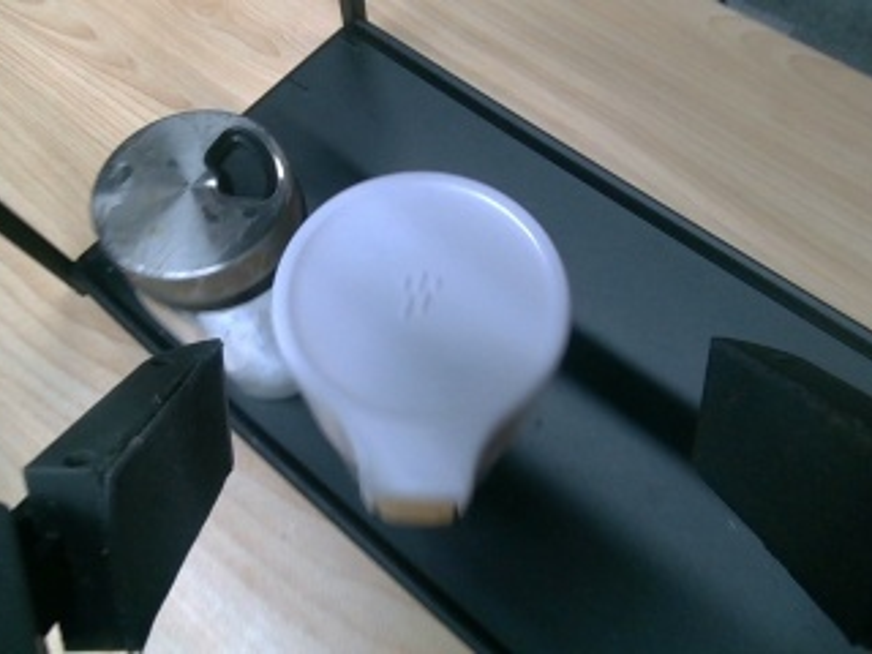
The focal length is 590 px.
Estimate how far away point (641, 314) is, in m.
0.254
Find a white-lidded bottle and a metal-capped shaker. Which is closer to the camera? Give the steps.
White-lidded bottle: at (423, 325), depth ≈ 11.6 cm
Metal-capped shaker: at (194, 203), depth ≈ 15.5 cm
Compare the depths: 11.6 < 15.5
Closer: white-lidded bottle
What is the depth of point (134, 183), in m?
0.157
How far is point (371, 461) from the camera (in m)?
0.105
